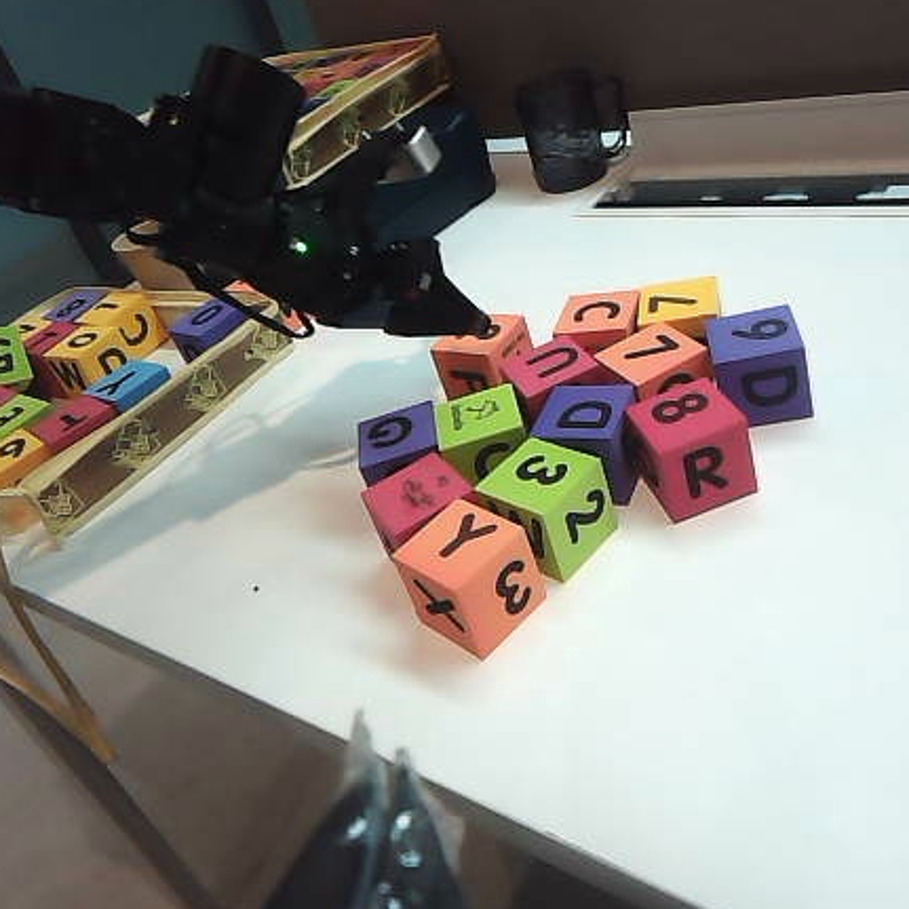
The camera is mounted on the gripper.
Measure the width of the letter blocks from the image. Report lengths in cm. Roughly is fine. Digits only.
7
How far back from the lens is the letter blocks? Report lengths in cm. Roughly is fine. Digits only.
53
